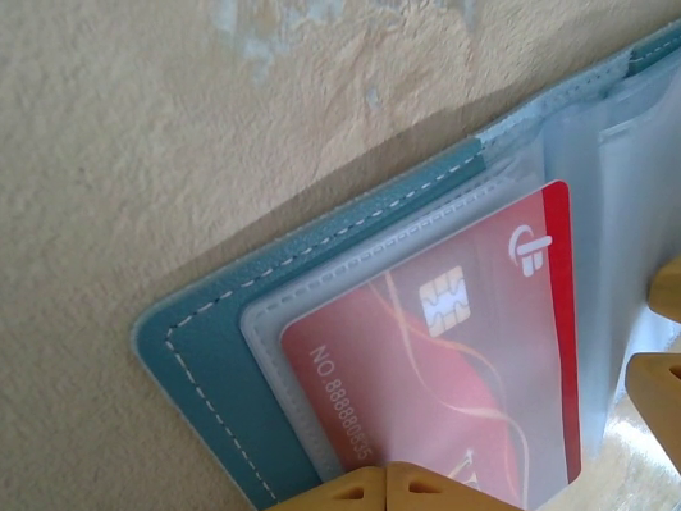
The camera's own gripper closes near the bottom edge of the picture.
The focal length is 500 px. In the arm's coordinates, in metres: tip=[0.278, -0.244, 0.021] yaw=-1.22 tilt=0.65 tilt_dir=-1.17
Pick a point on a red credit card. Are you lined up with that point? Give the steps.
Red credit card: at (439, 365)
Where the gripper would land if lowered vertically: (359, 463)
Gap right in the image ~ 0.011 m
Gap up in the image ~ 0.024 m
Image right, in the arm's axes = (cos(yaw), sin(yaw)) = (cos(-1.22), sin(-1.22)) = (0.344, -0.939)
Image up, in the arm's axes = (-sin(yaw), cos(yaw)) = (0.939, 0.344)
Move = gap right * image right + gap up * image up = 0.011 * (0.344, -0.939) + 0.024 * (0.939, 0.344) = (0.026, -0.002) m
New position = tip + move = (0.278, -0.244) + (0.026, -0.002) = (0.304, -0.246) m
Length of the move = sqrt(0.026**2 + (-0.002)**2) = 0.026 m
Lined up (within 0.02 m)? 0.026 >= 0.02, so no
